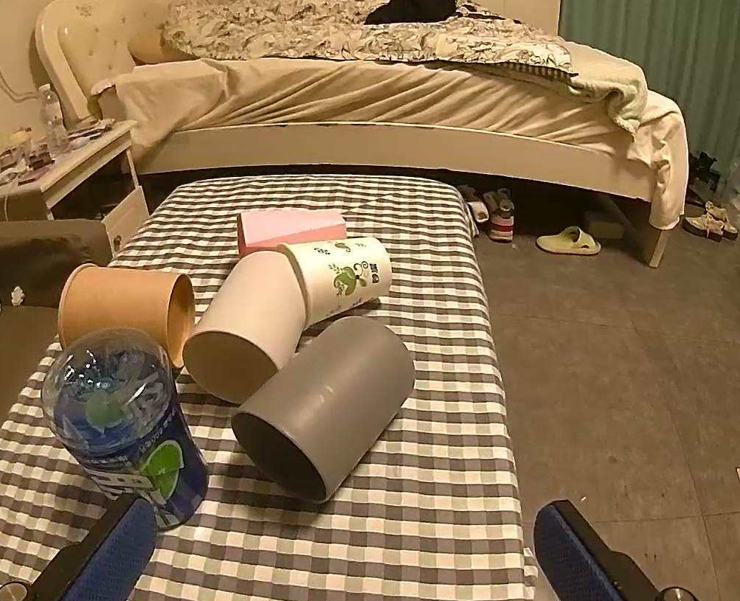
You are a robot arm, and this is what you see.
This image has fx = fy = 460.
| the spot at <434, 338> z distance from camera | 36.3 centimetres |
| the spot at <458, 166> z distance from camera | 132.4 centimetres |
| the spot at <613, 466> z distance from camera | 82.4 centimetres |
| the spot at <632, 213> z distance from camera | 157.6 centimetres |
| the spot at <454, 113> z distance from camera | 125.7 centimetres |
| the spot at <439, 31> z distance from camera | 124.0 centimetres |
